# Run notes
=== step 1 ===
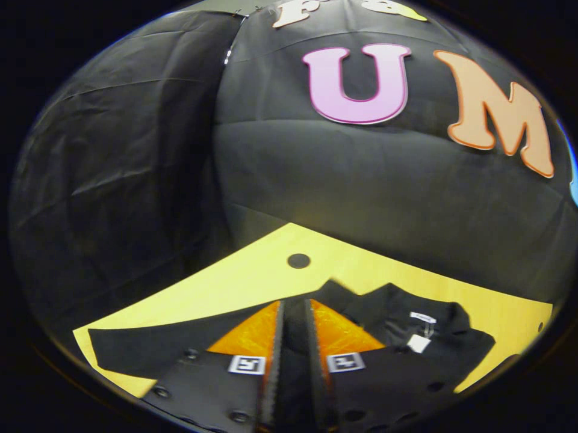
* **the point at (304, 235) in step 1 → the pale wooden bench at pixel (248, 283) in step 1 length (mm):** 224
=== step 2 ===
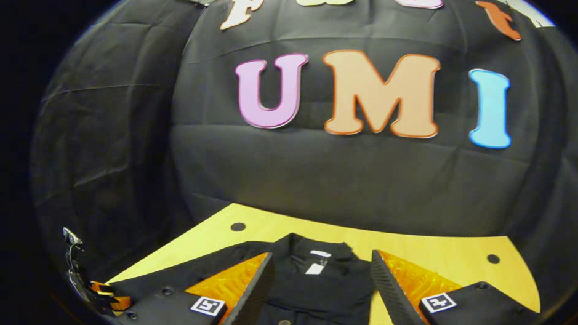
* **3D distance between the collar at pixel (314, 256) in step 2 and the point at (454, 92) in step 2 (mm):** 684
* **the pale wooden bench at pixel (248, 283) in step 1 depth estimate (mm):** 325
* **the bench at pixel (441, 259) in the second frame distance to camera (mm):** 376
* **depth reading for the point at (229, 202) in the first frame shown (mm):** 799
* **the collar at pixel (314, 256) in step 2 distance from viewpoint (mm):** 456
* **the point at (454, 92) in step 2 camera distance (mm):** 428
